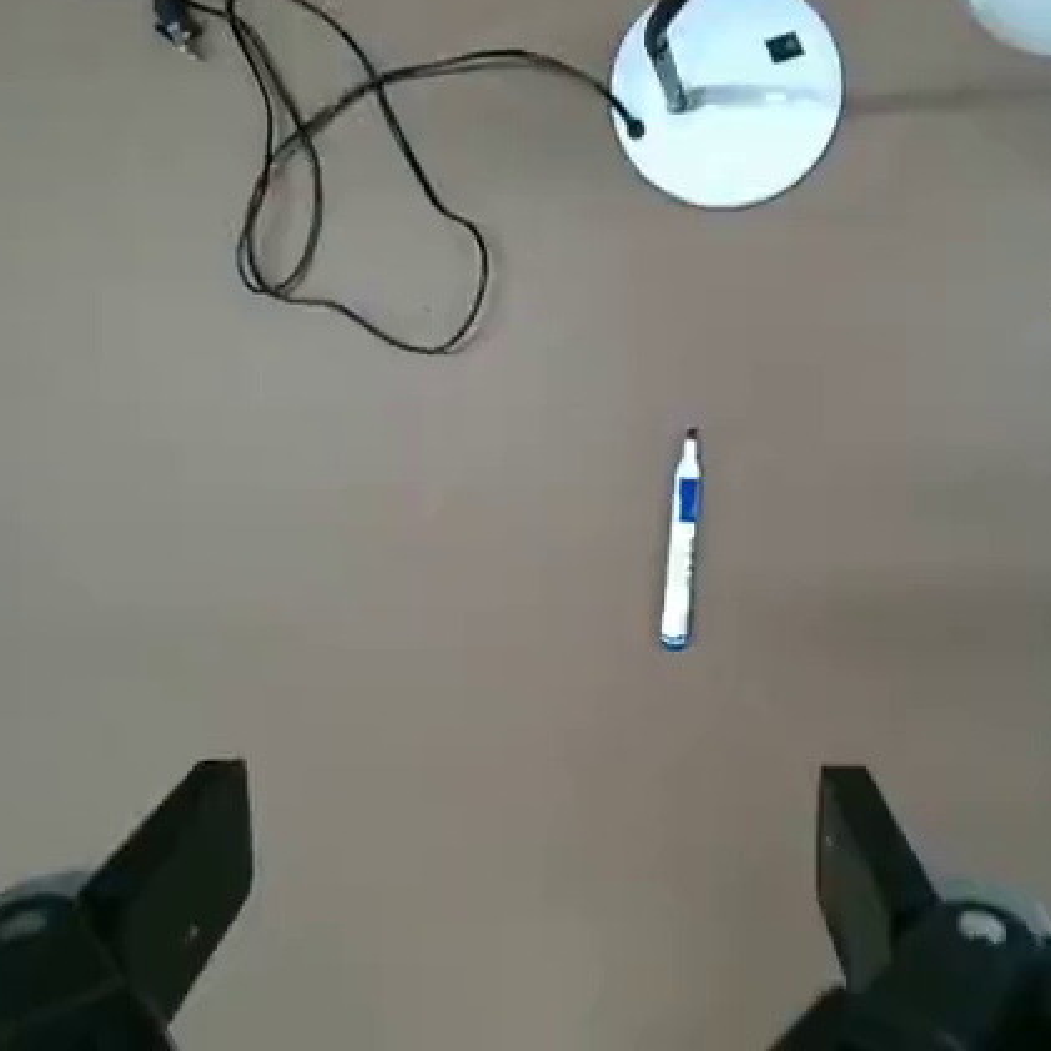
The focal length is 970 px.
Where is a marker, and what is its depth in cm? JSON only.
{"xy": [690, 470], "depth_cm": 60.5}
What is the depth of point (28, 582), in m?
0.654
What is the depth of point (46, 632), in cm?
65.4
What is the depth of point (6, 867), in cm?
66.4
